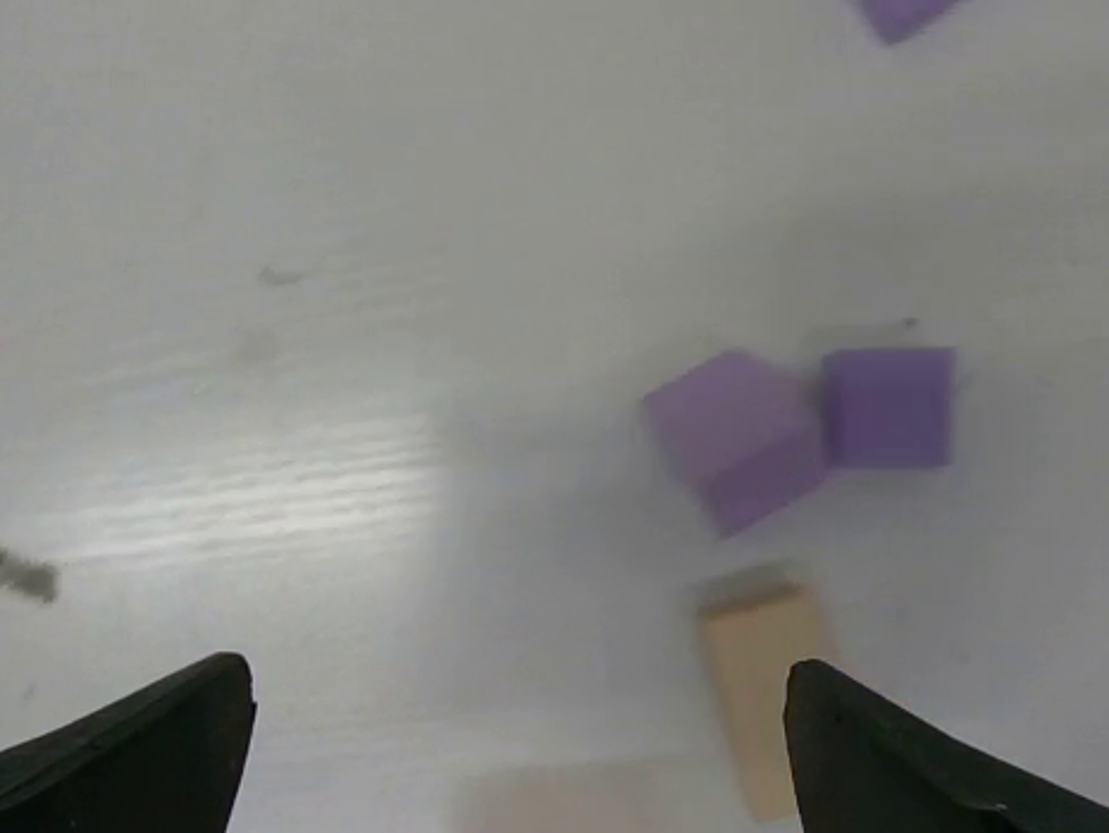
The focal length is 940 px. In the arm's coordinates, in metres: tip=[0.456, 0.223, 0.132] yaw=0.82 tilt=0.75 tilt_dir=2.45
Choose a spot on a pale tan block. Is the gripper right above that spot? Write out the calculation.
Pale tan block: at (764, 686)
Spot straight below the gripper: (556, 579)
Offset right in the picture ≈ 0.056 m
Offset up in the picture ≈ -0.026 m
Picture right, in the arm's axes = (cos(yaw), sin(yaw)) = (cos(0.82), sin(0.82)) = (0.682, 0.731)
Picture up, in the arm's axes = (-sin(yaw), cos(yaw)) = (-0.731, 0.682)
Move = offset right × picture right + offset up × picture up = 0.056 × (0.682, 0.731) + (-0.026) × (-0.731, 0.682) = (0.057, 0.023) m
Target = tip + move = (0.456, 0.223) + (0.057, 0.023) = (0.513, 0.246) m
Distance to move = √(0.057² + 0.023²) = 0.061 m
Lined up (within 0.02 m)? 0.061 ≥ 0.02, so no
